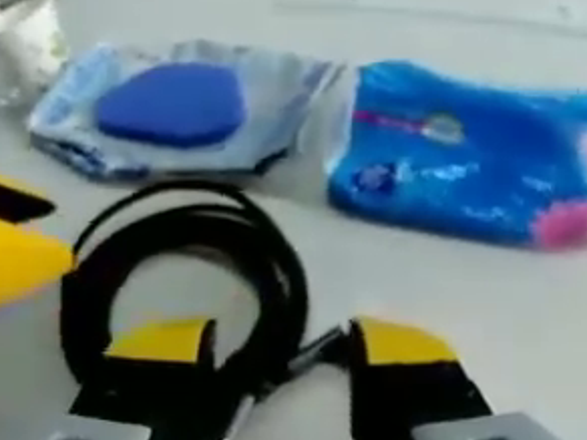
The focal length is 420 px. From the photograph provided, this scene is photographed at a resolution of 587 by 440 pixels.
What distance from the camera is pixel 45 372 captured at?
0.524ft

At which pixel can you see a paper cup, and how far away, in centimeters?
[33, 41], 25.5 centimeters

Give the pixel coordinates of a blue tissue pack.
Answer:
(477, 171)

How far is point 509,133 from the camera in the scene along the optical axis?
0.18 m

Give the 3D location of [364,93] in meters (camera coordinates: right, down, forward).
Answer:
(0.034, -0.058, 0.189)

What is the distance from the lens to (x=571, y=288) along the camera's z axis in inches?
5.94

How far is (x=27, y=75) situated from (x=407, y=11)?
1.042 feet

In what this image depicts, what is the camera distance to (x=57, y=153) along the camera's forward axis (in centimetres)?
25.4

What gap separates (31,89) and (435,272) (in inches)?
12.32

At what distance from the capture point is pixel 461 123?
0.626 ft

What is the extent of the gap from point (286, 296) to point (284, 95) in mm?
131

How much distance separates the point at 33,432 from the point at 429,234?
0.19 m

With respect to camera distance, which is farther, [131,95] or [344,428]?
[131,95]

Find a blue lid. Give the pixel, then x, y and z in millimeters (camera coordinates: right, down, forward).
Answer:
(177, 105), at (-72, -70, 250)

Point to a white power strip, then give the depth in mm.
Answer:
(447, 13), 308 mm

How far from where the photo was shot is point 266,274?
17.2 cm

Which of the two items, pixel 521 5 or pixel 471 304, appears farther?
pixel 521 5

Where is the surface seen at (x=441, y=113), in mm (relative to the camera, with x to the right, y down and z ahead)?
(72, -49, 193)

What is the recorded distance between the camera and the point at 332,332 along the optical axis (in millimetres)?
145

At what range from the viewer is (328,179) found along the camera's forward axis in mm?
195

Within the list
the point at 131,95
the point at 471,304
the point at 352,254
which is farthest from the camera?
the point at 131,95
